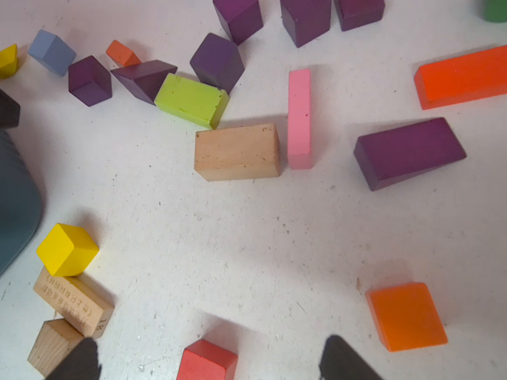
Tell me the horizontal and vertical moves to align the end effector with the red block at 207,364. Use m.
0.002 left / 0.089 down
How much more must the gripper move forward for its fingers to be level with the red block at 207,364 (m)? Number only.
0.057
how far is the yellow cube at 67,250 in front of gripper along the direction its pointing
Use m. Number only.
0.132
Is the yellow cube at 67,250 to your left, gripper-wise? Answer yes or no.
yes
